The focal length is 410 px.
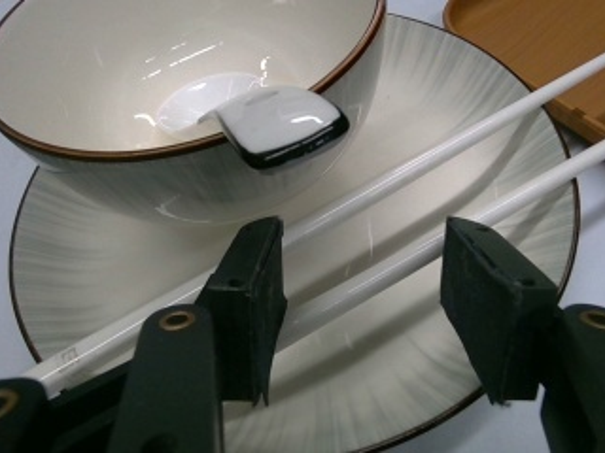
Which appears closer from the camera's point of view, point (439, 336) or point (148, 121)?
point (439, 336)

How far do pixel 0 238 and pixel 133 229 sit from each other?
0.07m

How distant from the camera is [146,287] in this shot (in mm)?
144

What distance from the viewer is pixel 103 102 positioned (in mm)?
141

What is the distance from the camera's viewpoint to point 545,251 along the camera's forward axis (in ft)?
0.37

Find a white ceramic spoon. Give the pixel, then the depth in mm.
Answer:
[275,121], 65 mm

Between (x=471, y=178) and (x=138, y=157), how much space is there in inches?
4.46

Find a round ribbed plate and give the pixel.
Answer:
(481, 157)

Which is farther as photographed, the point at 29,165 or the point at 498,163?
the point at 29,165

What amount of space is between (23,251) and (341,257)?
102 mm

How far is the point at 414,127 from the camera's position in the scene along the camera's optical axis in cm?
16.6

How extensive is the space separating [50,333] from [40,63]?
81 mm

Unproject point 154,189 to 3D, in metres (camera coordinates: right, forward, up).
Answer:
(-0.034, 0.096, 0.009)

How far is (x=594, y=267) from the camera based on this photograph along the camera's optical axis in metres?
0.13

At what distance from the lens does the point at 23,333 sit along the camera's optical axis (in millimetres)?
115

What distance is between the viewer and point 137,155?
0.09m

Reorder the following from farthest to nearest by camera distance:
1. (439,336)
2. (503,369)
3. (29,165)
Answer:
(29,165), (439,336), (503,369)

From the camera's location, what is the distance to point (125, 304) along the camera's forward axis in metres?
0.14

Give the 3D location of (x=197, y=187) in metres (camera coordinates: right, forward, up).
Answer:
(-0.024, 0.096, 0.009)
